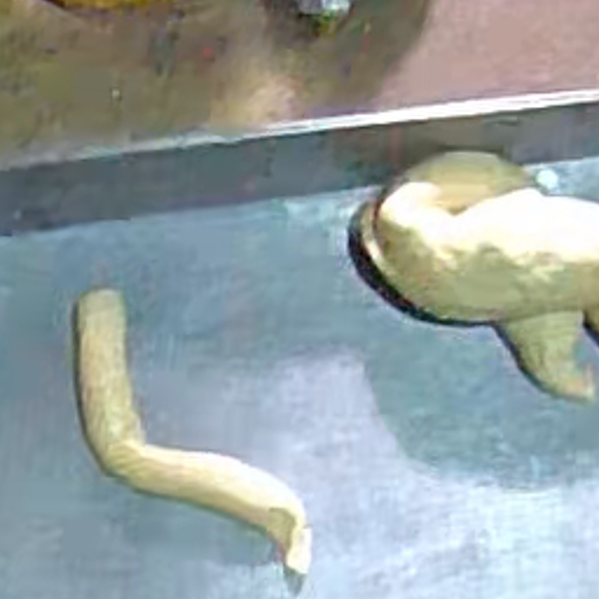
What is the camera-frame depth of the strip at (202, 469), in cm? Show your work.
Opposite edges: (73, 308), (307, 574)
Real span across the line of sight ~ 13.7 cm
Apparent span = sqrt((307 - 73)**2 + (574 - 308)**2) = 354 px
Focal length ~ 1370 px
Depth = focal length * real span / apparent span = 1370 * 13.7 / 354 = 53.0 cm
